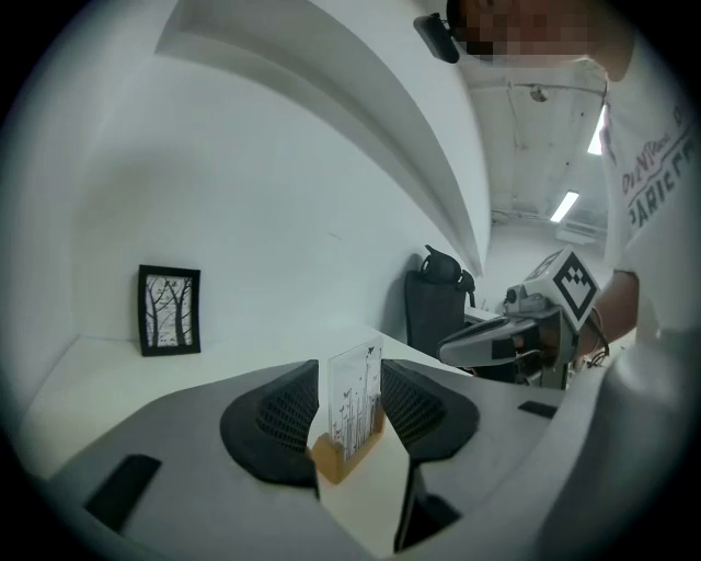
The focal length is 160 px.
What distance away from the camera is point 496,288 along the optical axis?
128.62 inches

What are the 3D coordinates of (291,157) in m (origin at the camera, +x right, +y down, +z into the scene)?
(-0.134, -0.279, 0.311)

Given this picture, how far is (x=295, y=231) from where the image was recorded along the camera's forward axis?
365 mm

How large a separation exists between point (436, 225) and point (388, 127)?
676 millimetres

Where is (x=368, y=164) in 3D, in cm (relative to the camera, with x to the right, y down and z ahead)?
(5.5, -37.4, 46.9)

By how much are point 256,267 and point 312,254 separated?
0.14 metres

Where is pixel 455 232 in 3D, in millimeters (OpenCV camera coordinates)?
(928, -431, 1317)

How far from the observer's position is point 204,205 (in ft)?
0.74

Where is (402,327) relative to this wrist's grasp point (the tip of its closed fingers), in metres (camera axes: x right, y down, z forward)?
(0.279, 0.207, 0.782)

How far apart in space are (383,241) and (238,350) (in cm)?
56.3

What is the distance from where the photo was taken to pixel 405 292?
666mm

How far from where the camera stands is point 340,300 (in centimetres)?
51.1

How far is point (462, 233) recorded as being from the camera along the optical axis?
1.33 meters

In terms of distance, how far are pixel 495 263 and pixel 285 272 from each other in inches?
187.52

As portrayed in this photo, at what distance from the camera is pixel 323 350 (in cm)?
40.1

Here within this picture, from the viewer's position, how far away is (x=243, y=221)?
283mm

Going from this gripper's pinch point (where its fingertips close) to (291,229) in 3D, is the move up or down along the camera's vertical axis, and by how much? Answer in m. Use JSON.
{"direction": "up", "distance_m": 0.171}

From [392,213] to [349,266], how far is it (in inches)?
11.49

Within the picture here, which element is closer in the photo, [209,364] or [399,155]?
[209,364]

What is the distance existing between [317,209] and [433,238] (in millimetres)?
818

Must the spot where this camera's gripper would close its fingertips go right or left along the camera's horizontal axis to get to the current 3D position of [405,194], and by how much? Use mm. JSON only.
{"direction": "right", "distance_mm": 225}

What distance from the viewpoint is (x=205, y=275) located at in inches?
9.89

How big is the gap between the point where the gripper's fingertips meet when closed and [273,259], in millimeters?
312

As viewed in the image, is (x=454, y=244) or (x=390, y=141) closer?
(x=390, y=141)

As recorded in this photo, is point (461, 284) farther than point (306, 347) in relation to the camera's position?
Yes

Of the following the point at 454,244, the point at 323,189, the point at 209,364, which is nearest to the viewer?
the point at 209,364

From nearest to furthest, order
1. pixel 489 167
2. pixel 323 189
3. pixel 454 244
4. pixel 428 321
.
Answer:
1. pixel 323 189
2. pixel 428 321
3. pixel 454 244
4. pixel 489 167
